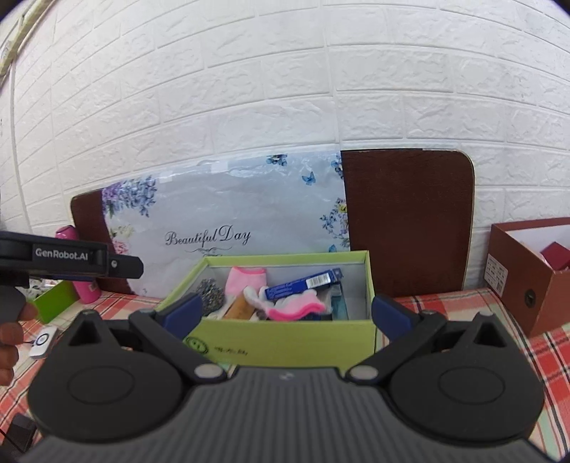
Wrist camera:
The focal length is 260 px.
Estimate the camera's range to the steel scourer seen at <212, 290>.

Somewhere near 0.37 meters.

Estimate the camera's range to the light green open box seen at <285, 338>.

Somewhere near 0.28 meters.

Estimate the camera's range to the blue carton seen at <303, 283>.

Somewhere near 0.37 meters.

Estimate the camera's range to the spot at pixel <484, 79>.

Somewhere near 0.28 meters.

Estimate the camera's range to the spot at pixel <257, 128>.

Somewhere near 0.39 meters.

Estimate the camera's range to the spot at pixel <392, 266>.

Somewhere near 0.40 meters.

